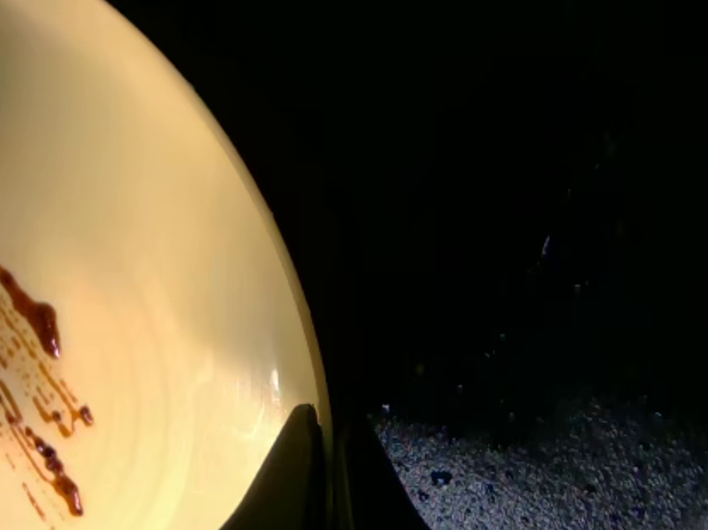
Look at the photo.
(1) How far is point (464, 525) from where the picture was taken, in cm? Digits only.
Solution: 10.5
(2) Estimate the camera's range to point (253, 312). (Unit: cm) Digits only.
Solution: 10.3
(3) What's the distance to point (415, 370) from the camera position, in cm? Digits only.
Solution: 10.2
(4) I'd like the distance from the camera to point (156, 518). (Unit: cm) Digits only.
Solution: 11.8
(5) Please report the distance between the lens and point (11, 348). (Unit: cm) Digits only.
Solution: 11.8
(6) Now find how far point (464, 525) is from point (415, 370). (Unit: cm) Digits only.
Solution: 3.1
